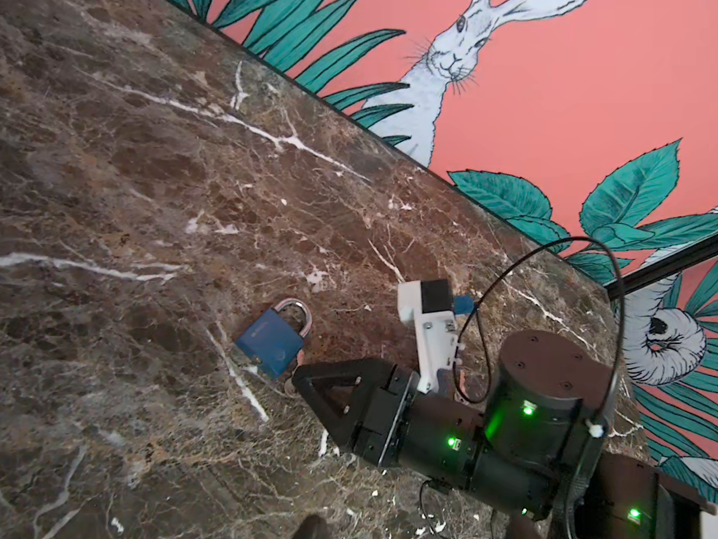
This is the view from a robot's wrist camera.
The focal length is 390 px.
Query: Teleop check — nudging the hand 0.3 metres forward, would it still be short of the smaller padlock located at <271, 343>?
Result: no
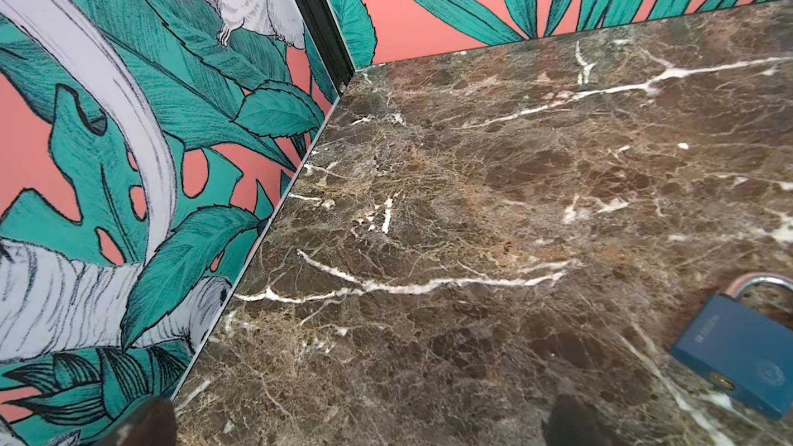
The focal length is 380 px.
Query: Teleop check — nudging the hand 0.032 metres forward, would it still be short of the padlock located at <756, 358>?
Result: yes
